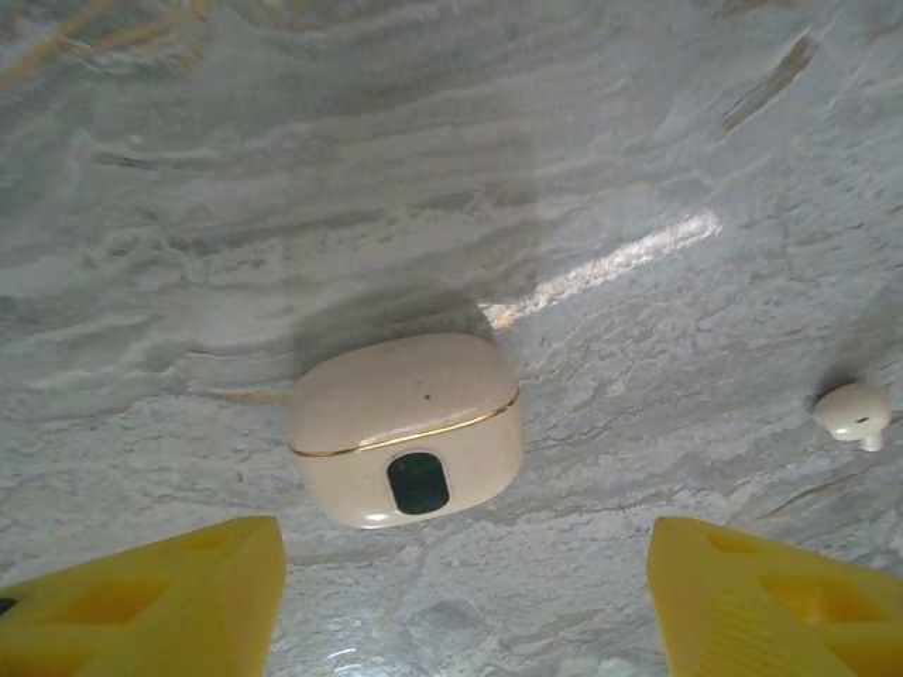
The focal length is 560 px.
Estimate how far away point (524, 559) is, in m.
0.173
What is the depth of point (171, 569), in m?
0.072
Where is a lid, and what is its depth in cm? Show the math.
Position in the image: (381, 394)
Edge pixels: (291, 416), (508, 363)
Size in the image = sqrt((508 - 291)^2 + (416 - 363)^2) = 223 px
Real size ≈ 4.9 cm
Depth = focal length * real size / size in the image = 560 * 4.9 / 223 = 12.3 cm
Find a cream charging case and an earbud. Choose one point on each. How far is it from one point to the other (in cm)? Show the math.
Cream charging case: at (405, 426), depth ≈ 11.6 cm
Earbud: at (854, 412), depth ≈ 15.2 cm
Offset in the image plane ≈ 12.1 cm
Depth offset = 15.2 - 11.6 = 3.6 cm
Straight-line distance = sqrt(offset in the image plane^2 + depth offset^2) = sqrt(12.1^2 + 3.6^2) = 12.6 cm
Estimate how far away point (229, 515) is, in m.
0.149
